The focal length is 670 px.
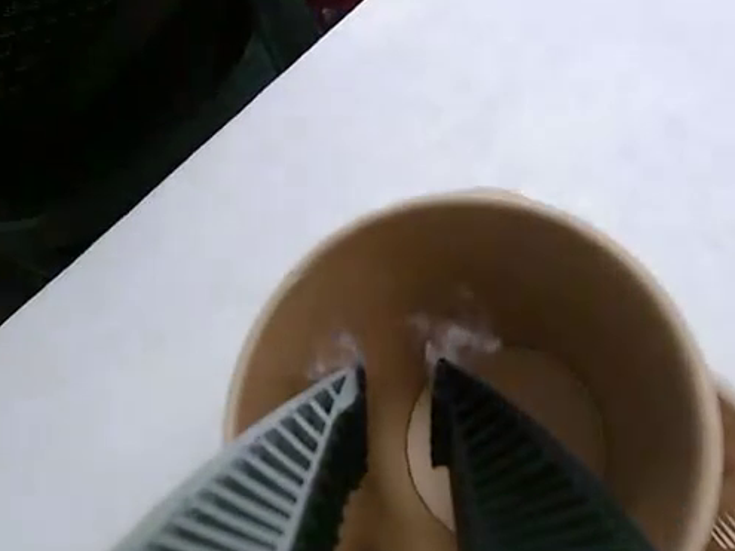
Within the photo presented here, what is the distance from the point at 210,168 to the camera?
1.227 ft

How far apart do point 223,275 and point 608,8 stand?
23.2 centimetres

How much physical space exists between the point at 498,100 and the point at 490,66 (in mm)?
21

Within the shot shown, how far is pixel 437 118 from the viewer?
332 millimetres

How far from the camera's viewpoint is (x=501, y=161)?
31.1 cm

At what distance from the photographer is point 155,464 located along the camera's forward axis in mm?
324

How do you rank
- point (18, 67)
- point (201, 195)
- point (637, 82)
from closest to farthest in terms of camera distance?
1. point (637, 82)
2. point (201, 195)
3. point (18, 67)

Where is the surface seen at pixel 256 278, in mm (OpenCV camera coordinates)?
(-56, 1, 339)

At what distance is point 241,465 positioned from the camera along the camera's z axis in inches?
3.99

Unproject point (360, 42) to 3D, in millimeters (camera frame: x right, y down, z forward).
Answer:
(-4, -127, 365)

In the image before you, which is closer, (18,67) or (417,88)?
(417,88)

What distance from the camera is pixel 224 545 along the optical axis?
8.7cm

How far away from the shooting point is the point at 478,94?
0.327 metres

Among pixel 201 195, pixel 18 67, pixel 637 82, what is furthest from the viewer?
pixel 18 67

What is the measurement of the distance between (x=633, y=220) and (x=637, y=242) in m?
0.010

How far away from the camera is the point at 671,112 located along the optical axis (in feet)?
0.948

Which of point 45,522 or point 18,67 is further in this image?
point 18,67

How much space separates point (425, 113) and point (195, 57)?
435 millimetres

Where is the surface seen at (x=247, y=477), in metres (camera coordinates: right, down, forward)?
(-0.017, 0.029, 0.099)

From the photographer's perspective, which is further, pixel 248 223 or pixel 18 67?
pixel 18 67

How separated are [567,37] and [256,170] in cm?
17.3

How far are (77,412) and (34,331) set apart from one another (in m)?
0.060

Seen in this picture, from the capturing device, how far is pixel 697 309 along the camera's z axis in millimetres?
258
